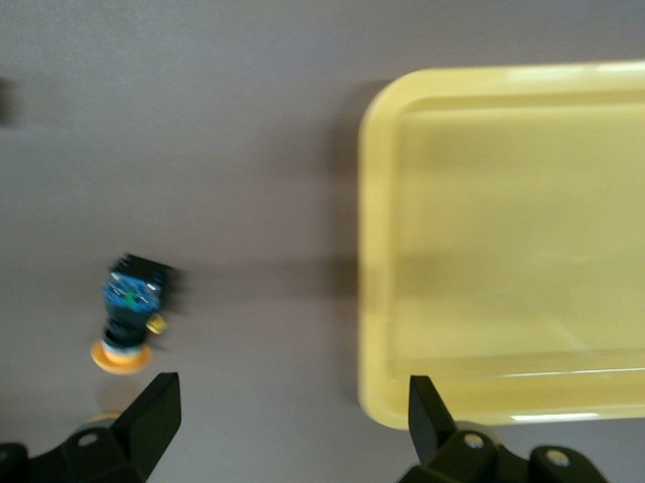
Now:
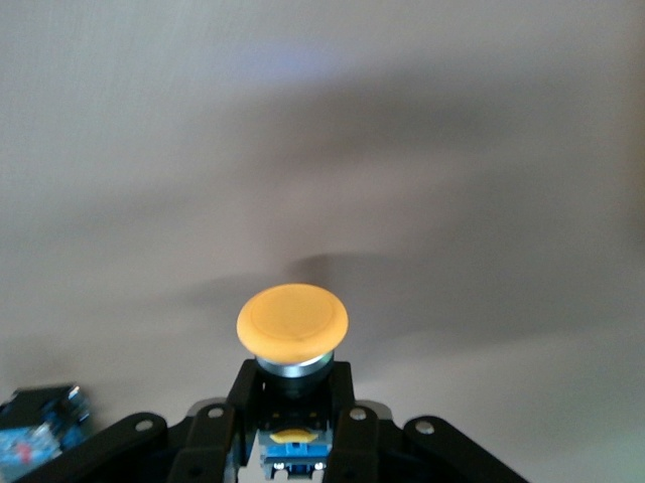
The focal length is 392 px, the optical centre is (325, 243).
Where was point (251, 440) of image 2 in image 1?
on the gripper
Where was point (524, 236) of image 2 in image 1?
[277, 380]
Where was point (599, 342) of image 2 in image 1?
[328, 444]
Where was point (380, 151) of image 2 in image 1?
[194, 326]
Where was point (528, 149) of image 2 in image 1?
[277, 338]
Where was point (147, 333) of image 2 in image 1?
[47, 395]
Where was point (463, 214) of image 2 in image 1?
[241, 363]
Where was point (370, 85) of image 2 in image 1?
[189, 296]
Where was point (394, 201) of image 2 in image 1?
[201, 351]
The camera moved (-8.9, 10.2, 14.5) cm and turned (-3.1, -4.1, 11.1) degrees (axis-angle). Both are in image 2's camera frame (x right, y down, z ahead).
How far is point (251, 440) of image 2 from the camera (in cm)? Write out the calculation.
In image 1: it moves with the camera, so can't triangulate
Depth by eye ~ 13.6 cm
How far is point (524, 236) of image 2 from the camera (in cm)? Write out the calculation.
In image 1: (277, 380)
Lens distortion: small
Without the rotation = (277, 380) rotated by (3.1, 4.1, -11.1) degrees = (330, 360)
Shift in x = 330 - 524 = -194 px
Pixels from centre = 330 - 325 = 5 px
Depth = (focal length * move right - pixels from centre * move ahead) / shift = (392 * (-8.9) - 5 * 14.5) / (-194) = (-3488.8 - 72.5) / (-194) = -3561.3 / (-194) = 18.4 cm
